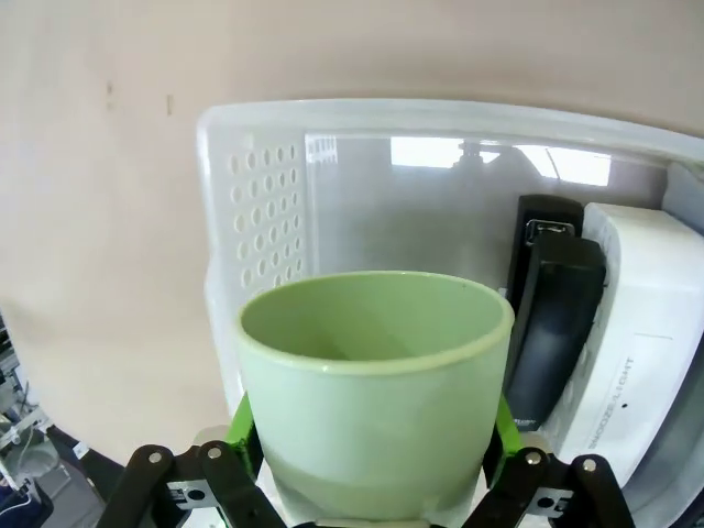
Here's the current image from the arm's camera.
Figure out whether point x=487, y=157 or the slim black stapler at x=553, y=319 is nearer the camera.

the slim black stapler at x=553, y=319

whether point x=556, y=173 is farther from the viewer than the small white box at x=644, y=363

yes

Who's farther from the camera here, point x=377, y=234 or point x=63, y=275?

point x=63, y=275

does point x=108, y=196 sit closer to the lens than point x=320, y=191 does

no

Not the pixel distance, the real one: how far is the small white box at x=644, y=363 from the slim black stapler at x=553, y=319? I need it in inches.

1.6 in

